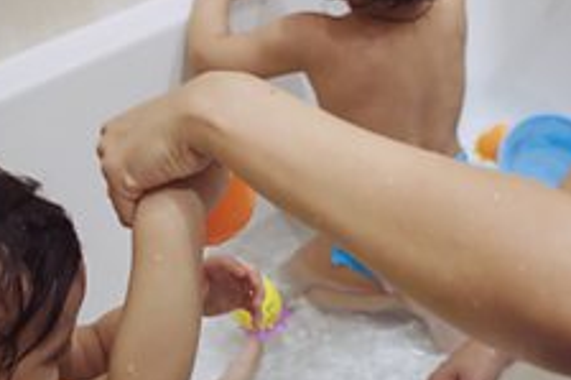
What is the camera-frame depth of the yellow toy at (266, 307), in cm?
128.4
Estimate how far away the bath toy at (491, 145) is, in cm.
171.4
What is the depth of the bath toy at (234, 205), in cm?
124.1
